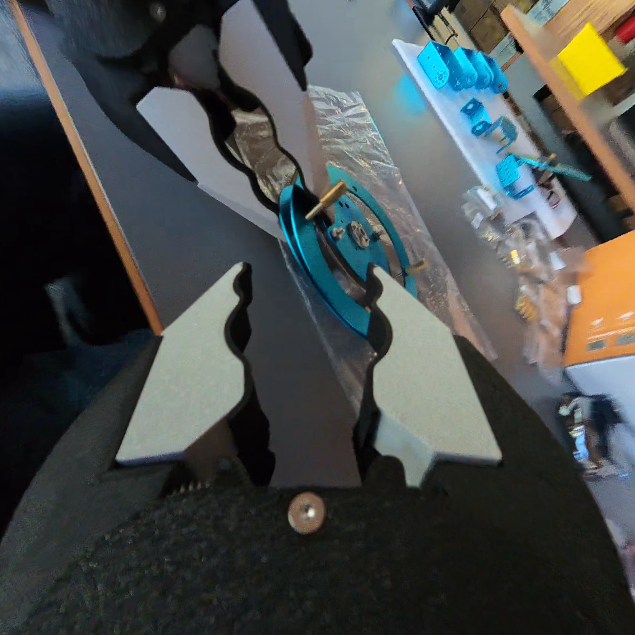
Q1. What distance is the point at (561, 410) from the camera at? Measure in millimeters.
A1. ~311 millimeters

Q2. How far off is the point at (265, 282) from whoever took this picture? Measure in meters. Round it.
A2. ~0.20 meters

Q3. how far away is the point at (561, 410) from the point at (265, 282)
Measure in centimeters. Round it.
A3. ~31 centimeters

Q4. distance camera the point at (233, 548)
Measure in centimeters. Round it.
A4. ~5 centimeters

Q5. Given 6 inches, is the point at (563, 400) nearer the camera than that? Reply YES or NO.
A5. NO

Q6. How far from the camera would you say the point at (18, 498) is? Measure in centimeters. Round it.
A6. ~22 centimeters

